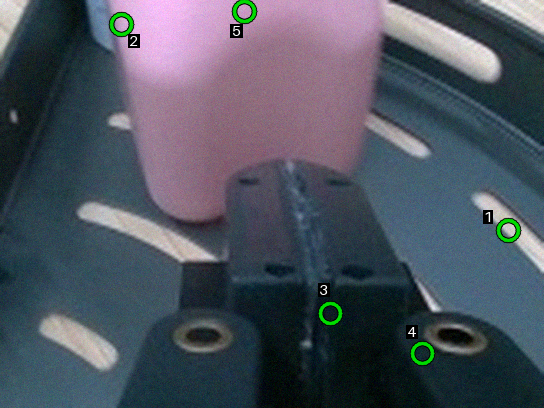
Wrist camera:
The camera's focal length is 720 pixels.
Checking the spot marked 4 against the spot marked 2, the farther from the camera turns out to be the spot marked 2.
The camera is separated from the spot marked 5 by 6.3 in.
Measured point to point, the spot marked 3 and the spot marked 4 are 0.4 in apart.
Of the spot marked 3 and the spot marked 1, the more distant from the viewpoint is the spot marked 1.
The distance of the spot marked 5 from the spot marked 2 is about 1.3 in.
